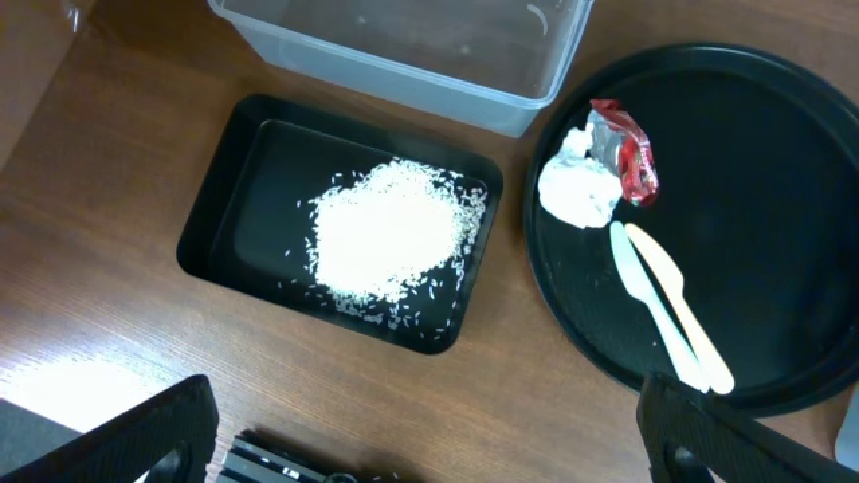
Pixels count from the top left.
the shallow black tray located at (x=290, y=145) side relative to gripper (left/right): Left.
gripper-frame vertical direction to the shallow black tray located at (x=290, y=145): Down.
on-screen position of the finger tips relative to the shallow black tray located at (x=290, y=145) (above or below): Below.
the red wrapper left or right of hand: Right.
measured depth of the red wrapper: 39.7cm.
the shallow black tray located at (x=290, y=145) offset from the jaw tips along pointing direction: 37.6cm.
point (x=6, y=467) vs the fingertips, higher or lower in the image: Lower.
